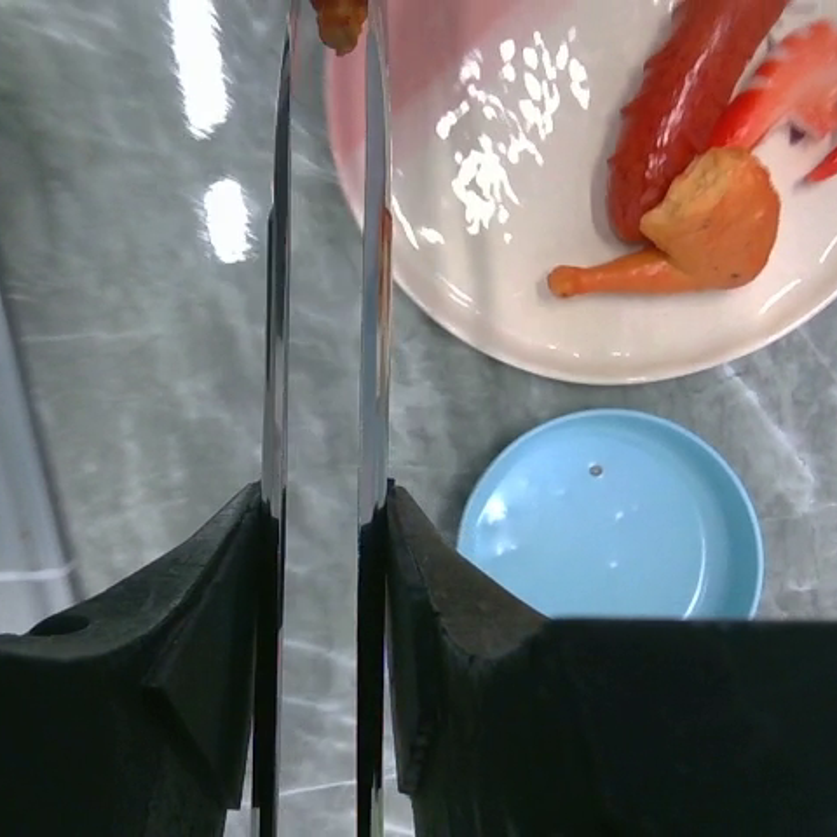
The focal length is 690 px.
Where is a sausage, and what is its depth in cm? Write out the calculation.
Position in the image: (691, 77)
Endpoints: (642, 84), (715, 125)
Size in the image = √((715 - 642)² + (125 - 84)²) = 84 px
True size ≈ 2.6 cm
Depth = focal length · true size / size in the image = 690 · 2.6 / 84 = 21.4 cm
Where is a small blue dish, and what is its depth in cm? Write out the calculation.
Position in the image: (609, 513)
Endpoints: (465, 511), (756, 516)
Size in the image = √((756 - 465)² + (516 - 511)²) = 291 px
True size ≈ 10.5 cm
Depth = focal length · true size / size in the image = 690 · 10.5 / 291 = 24.9 cm
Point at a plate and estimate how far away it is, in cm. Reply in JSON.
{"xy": [508, 88], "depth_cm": 23.8}
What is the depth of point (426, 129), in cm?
24.3
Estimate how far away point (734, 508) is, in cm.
25.4
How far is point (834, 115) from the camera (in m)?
0.227
